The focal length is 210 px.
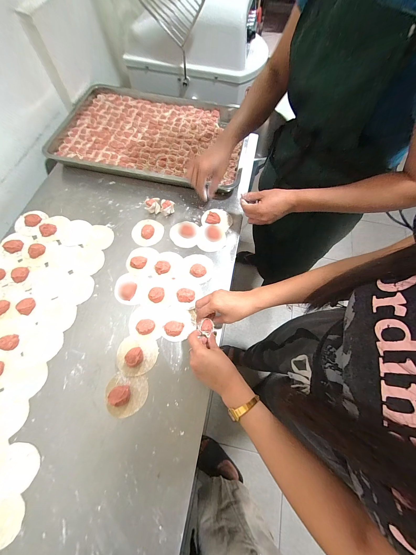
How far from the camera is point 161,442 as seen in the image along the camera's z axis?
38.2 centimetres

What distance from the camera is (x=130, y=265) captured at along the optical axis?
1.702 ft

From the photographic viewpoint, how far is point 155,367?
43.3 centimetres

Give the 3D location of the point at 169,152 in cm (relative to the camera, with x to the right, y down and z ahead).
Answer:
(-11.7, -38.5, 64.3)

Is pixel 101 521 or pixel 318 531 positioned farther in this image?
pixel 101 521

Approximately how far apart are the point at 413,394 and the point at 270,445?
0.687 ft

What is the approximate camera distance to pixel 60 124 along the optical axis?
673 millimetres

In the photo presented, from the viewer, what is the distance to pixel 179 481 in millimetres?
358

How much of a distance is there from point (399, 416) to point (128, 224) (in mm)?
603

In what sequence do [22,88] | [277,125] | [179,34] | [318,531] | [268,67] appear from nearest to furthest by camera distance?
[318,531]
[268,67]
[22,88]
[179,34]
[277,125]

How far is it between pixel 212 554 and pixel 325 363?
21.40 inches

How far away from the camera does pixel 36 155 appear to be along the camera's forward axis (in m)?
0.631

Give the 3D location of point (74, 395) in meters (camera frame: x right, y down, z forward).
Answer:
(-0.259, 0.229, 0.407)

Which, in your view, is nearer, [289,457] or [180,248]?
[289,457]

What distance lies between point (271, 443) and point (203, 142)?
2.504 feet

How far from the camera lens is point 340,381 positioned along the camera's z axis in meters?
0.262

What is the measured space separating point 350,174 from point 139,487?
2.445 feet

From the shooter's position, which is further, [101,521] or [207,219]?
[207,219]

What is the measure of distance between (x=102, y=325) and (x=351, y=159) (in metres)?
0.638

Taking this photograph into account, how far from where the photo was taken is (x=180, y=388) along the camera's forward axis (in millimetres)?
419

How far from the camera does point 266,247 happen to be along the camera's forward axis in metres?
0.806

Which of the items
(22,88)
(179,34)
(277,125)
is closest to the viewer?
(22,88)

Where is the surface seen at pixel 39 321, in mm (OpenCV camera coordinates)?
(-371, 97, 461)
